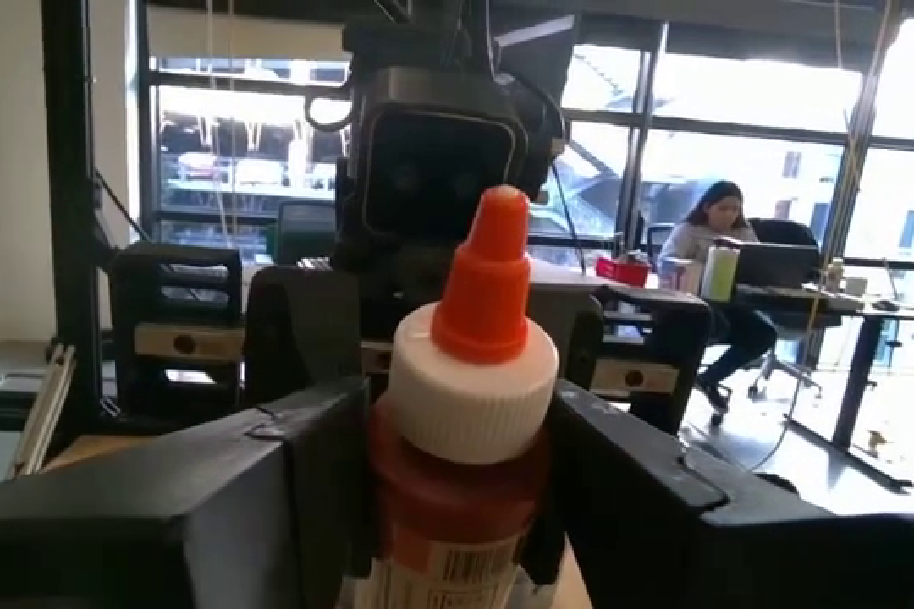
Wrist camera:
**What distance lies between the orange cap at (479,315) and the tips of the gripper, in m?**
0.030 meters

